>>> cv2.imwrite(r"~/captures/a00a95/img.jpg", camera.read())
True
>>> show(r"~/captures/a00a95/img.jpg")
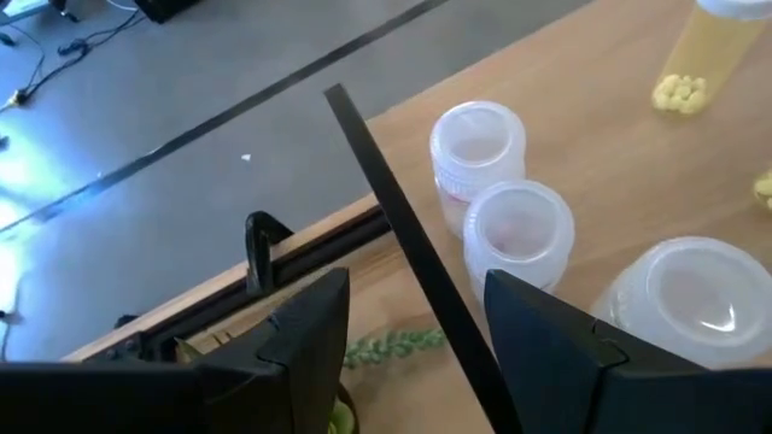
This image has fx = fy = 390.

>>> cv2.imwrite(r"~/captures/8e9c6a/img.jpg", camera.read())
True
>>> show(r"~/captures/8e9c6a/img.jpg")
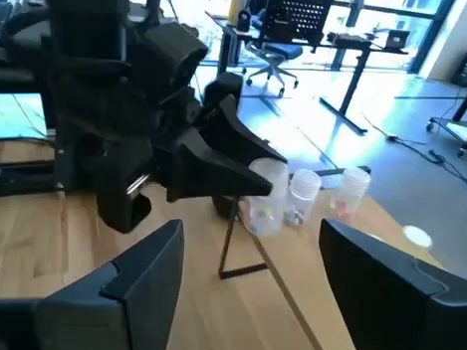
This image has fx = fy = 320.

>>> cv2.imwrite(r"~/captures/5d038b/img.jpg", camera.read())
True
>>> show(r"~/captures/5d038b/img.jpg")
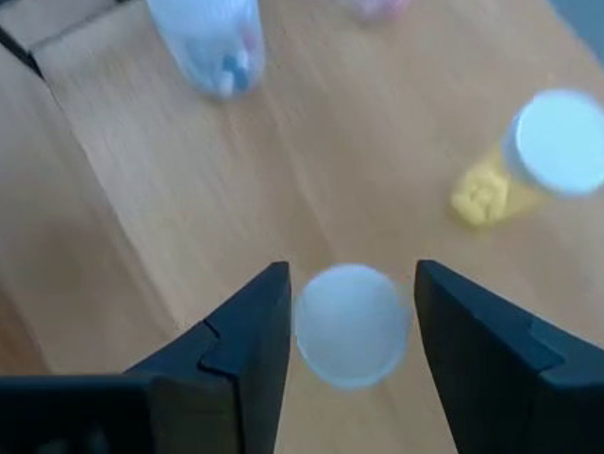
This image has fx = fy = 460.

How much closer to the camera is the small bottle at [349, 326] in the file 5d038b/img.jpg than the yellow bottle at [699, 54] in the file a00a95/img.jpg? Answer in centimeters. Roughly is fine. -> 6 centimetres.
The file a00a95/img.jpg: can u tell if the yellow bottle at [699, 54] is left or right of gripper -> Right.
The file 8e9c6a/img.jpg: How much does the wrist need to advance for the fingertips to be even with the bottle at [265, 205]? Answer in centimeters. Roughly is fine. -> Approximately 15 centimetres.
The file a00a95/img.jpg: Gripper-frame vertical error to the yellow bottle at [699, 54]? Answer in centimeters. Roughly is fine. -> Up 6 centimetres.
